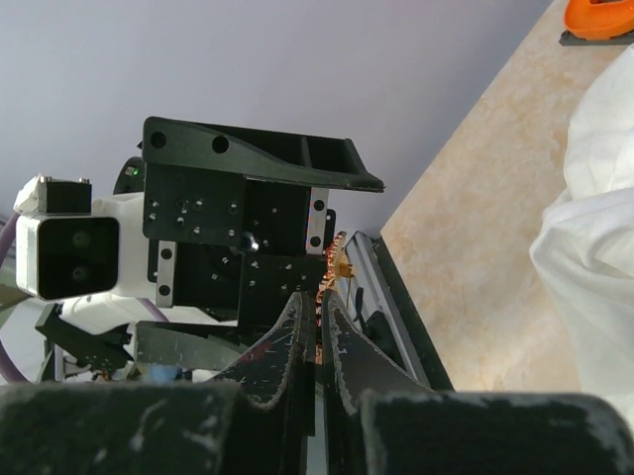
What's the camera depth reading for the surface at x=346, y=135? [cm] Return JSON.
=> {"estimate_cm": 70.4}
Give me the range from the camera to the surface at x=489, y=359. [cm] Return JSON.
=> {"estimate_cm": 43.2}
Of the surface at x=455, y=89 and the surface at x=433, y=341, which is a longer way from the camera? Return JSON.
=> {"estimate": "surface at x=455, y=89"}
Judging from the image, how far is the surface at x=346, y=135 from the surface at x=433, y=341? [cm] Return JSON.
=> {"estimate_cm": 36.2}
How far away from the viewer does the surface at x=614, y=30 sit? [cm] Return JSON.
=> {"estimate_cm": 43.4}
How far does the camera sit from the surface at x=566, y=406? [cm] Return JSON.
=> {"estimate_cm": 3.2}
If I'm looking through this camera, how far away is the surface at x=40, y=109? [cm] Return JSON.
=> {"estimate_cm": 62.8}
